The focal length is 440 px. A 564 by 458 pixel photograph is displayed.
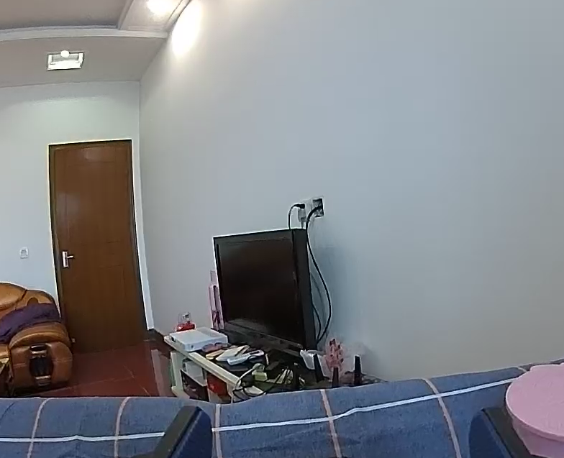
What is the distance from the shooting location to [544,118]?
90.4cm

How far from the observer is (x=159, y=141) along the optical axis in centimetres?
376.0

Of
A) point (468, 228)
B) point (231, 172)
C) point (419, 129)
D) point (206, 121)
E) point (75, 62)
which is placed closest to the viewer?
point (468, 228)

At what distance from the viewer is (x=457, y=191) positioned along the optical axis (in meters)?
1.16

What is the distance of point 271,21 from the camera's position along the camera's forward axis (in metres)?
2.04

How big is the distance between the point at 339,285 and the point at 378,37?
91.7 centimetres

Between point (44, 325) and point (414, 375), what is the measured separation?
9.743ft

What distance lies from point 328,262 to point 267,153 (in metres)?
0.68

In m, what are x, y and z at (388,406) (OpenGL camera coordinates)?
(0.082, -0.139, -0.320)

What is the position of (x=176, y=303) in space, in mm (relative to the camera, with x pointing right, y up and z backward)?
(-872, -586, -3531)

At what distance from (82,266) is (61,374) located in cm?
140.5

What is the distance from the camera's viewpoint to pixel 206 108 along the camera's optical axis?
276.1cm

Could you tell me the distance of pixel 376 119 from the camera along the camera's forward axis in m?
1.44

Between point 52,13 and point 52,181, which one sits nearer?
point 52,13

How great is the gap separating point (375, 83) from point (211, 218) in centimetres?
155.3

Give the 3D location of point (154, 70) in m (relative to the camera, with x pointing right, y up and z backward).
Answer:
(-1.253, 1.558, -3.981)

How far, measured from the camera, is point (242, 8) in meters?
2.32

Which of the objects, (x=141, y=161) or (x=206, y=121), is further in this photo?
(x=141, y=161)

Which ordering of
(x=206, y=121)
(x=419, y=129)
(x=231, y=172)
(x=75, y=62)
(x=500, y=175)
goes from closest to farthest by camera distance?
(x=500, y=175)
(x=419, y=129)
(x=231, y=172)
(x=206, y=121)
(x=75, y=62)

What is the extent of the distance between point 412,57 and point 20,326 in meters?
3.35

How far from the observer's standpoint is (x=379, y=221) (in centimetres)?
144.1

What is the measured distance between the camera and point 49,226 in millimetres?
3970

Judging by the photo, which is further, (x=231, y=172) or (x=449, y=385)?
(x=231, y=172)
